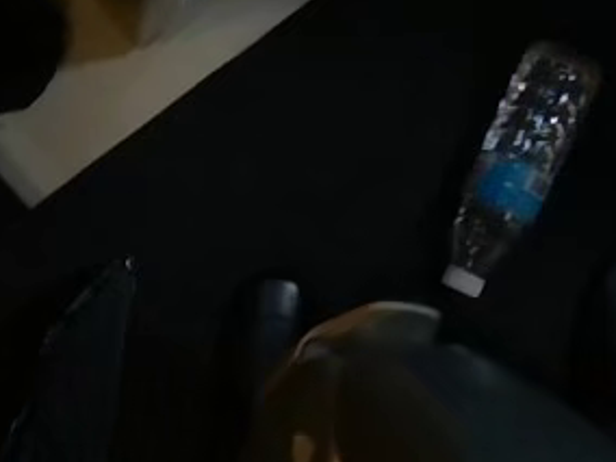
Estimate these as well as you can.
What depth does the camera see pixel 424,161 at? Report lengths in centimetres.
66.2
Depth of pixel 155,137 from the viewer? Report lengths in centimetres.
63.0
what is distance of pixel 202,133 to the camera
Report lengths in centimetres.
63.7
How far does pixel 424,161 sit from pixel 157,109? Report lengths in centimetres.
20.2
Let me know the depth of pixel 213,337. Report lengths in centimetres.
65.1
So is pixel 161,233 further from the camera than 85 centimetres, would you say?
no
